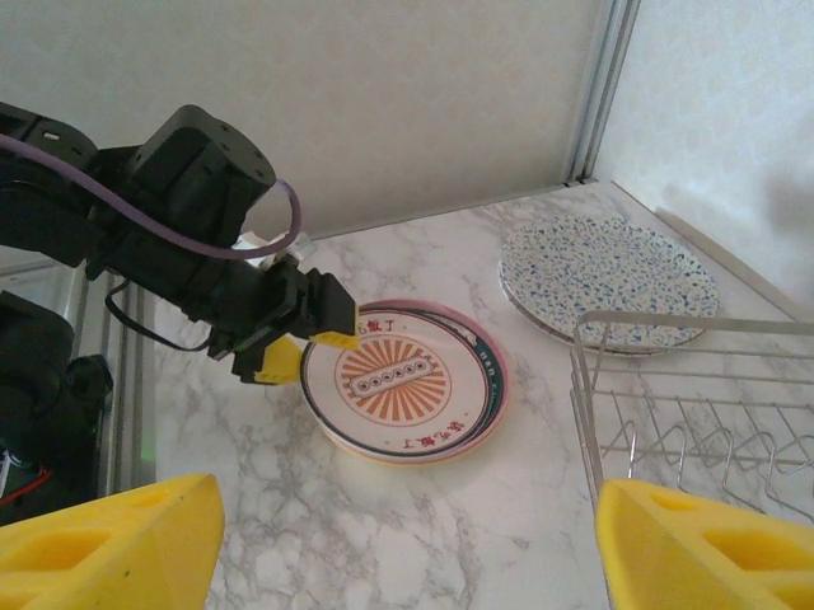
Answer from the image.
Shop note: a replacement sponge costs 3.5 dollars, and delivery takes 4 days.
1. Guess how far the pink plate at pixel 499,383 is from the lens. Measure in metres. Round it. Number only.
0.48
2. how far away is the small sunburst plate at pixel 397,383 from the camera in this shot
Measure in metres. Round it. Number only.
0.48
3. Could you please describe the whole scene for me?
A dark robotic arm reaches in from the left over a white, marble-patterned surface, with its gripper at the edge of a stack of decorated plates. Speckled plates and a metal wire rack are on the right, and pale walls stand behind. Two yellow gripper fingers show at the bottom corners of the view.
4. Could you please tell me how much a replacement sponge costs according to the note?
A replacement sponge costs 3.5 dollars.
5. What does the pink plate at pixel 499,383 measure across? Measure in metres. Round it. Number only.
0.19
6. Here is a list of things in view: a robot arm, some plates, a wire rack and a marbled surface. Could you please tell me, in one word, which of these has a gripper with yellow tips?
Arm
